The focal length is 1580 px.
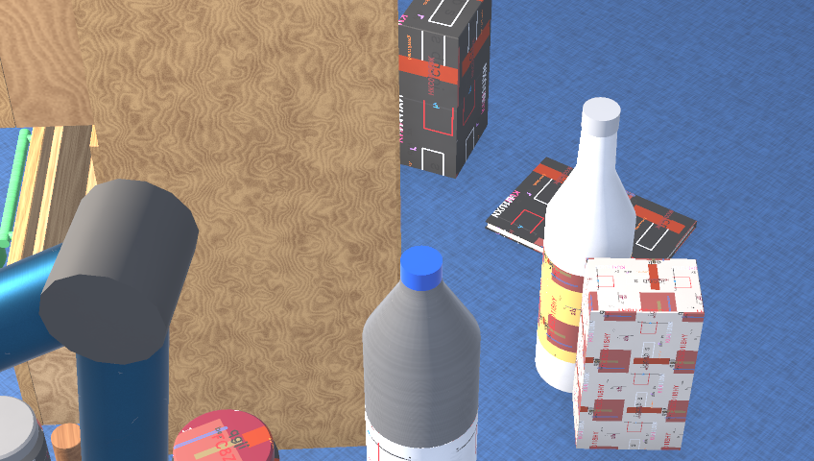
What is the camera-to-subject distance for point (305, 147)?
1.153 m

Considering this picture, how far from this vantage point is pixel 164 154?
115.1cm

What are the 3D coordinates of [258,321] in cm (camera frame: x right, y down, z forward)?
(-12.0, 7.3, 127.7)

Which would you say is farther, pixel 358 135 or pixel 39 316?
pixel 358 135

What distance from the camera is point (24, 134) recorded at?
1.553m

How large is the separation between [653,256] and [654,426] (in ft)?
0.771

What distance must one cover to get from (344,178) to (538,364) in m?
0.359

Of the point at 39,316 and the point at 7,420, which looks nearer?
the point at 39,316

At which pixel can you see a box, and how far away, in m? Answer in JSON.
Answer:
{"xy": [635, 352], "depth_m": 1.301}

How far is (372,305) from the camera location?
1271 mm

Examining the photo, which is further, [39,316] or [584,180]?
[584,180]

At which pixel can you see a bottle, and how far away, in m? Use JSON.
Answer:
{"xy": [578, 235], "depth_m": 1.307}

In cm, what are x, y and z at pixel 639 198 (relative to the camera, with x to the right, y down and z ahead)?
(23.7, -3.3, 161.1)

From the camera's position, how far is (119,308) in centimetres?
63.7

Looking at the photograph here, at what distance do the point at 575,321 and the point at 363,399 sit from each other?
196mm

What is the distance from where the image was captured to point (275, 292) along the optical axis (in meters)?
1.255

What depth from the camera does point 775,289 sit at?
1.529 metres

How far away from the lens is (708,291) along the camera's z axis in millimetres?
1528

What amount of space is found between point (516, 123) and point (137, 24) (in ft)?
2.333
